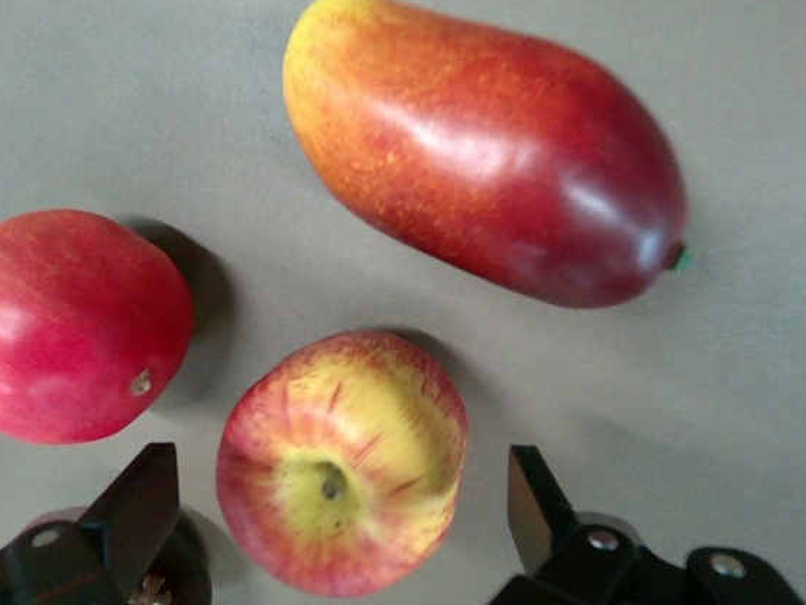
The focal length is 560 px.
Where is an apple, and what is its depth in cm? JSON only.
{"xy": [339, 466], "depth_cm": 14.7}
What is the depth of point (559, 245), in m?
0.13
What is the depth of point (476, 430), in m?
0.20
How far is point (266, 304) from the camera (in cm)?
21.2
